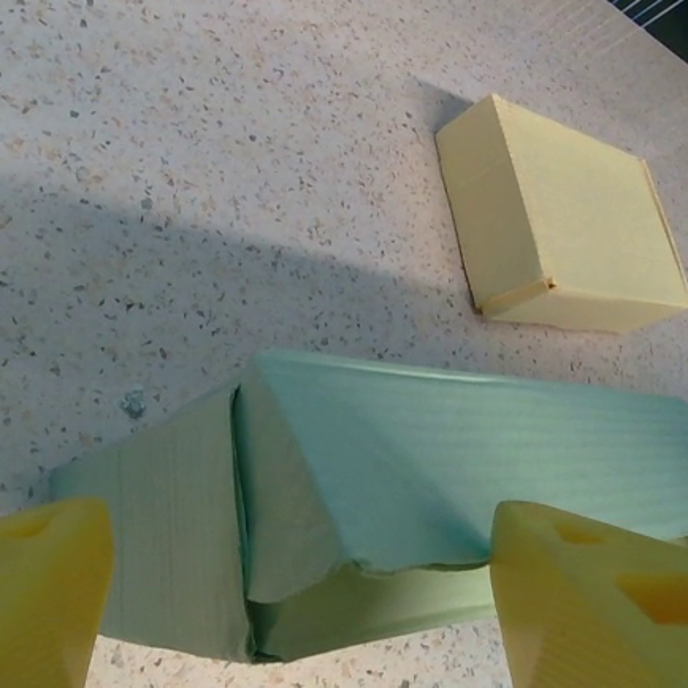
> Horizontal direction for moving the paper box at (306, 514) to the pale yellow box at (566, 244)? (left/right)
Right.
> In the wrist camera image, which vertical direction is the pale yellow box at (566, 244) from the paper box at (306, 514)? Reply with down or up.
Up.
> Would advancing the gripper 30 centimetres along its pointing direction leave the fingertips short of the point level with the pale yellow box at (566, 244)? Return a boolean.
False
